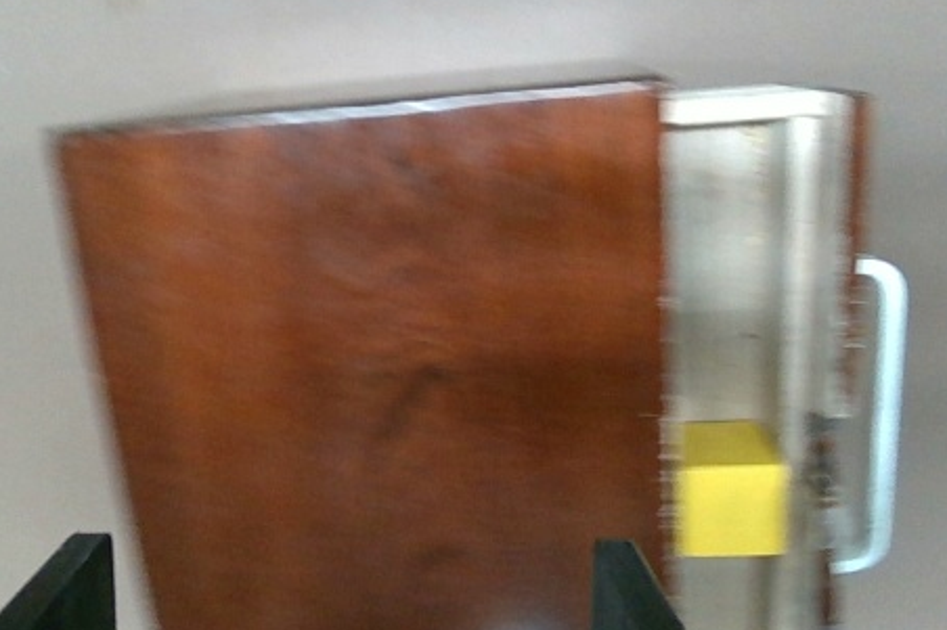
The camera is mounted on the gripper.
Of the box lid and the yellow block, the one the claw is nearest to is the box lid.
